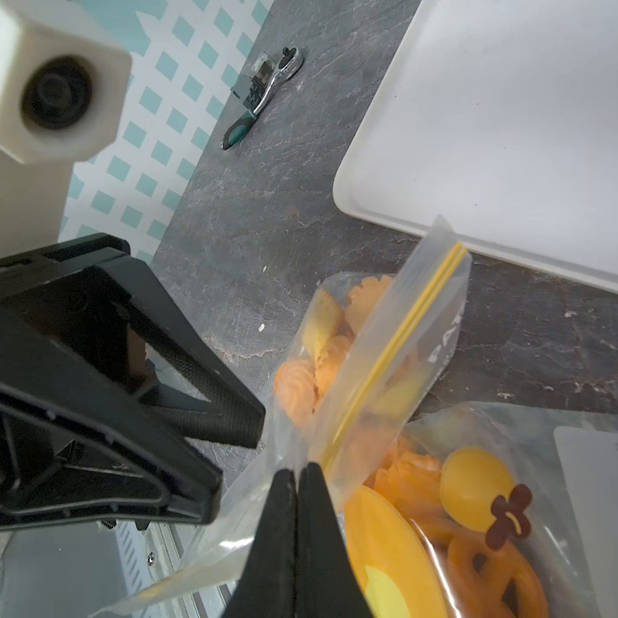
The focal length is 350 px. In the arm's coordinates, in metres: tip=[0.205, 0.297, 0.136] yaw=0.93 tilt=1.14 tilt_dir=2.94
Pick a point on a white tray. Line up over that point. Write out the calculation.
White tray: at (546, 119)
Going straight down, the gripper lands at: (431, 500)
Gap right in the picture ≈ 0.093 m
Gap up in the picture ≈ 0.185 m
Picture right, in the arm's axes = (cos(yaw), sin(yaw)) = (cos(0.93), sin(0.93)) = (0.598, 0.802)
Picture up, in the arm's axes = (-sin(yaw), cos(yaw)) = (-0.802, 0.598)
Move = gap right × picture right + gap up × picture up = 0.093 × (0.598, 0.802) + 0.185 × (-0.802, 0.598) = (-0.093, 0.185) m
Goal = tip + move = (0.205, 0.297) + (-0.093, 0.185) = (0.112, 0.482) m
Distance to move = √((-0.093)² + 0.185²) = 0.207 m
Lined up before moving (within 0.02 m)? 0.207 ≥ 0.02, so no
